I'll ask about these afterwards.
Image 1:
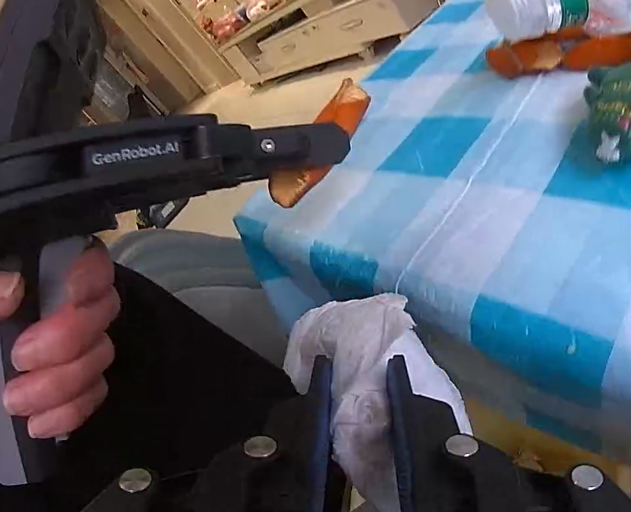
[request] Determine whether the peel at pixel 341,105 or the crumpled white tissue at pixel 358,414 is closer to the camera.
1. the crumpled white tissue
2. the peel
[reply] 1. the crumpled white tissue
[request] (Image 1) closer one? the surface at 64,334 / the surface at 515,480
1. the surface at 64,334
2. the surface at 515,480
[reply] 2. the surface at 515,480
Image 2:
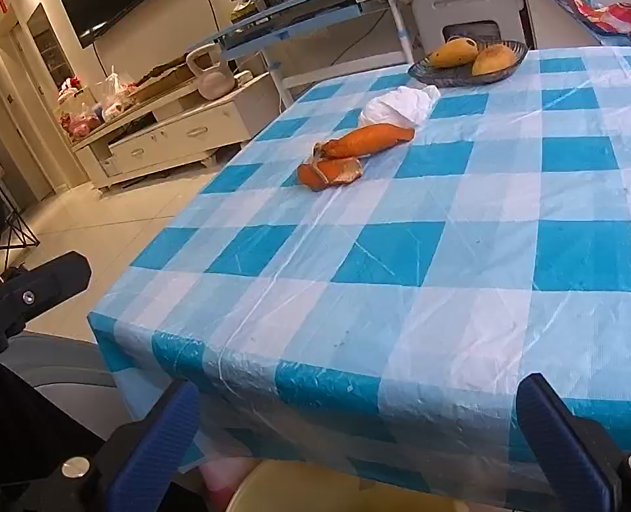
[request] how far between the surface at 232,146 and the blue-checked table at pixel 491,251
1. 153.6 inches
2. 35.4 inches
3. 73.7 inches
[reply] 3. 73.7 inches
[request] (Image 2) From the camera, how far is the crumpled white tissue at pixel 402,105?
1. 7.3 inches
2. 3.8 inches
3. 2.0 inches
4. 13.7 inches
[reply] 4. 13.7 inches
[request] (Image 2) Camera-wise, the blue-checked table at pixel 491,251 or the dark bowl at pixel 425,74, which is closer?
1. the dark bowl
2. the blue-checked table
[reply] 2. the blue-checked table
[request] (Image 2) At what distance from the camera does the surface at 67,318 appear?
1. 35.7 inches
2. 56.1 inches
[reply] 2. 56.1 inches
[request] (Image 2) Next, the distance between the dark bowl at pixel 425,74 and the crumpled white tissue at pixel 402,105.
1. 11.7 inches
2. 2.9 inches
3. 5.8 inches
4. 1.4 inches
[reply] 3. 5.8 inches
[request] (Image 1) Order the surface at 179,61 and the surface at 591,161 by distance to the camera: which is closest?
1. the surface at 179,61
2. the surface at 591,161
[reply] 2. the surface at 591,161
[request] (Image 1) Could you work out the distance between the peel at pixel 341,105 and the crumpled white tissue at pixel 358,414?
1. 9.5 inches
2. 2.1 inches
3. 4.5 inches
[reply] 3. 4.5 inches
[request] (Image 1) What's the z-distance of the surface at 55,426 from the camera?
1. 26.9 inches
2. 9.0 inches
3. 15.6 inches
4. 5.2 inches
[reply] 4. 5.2 inches
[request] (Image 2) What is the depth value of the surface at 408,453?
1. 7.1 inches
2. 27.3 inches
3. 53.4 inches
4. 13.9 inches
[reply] 1. 7.1 inches
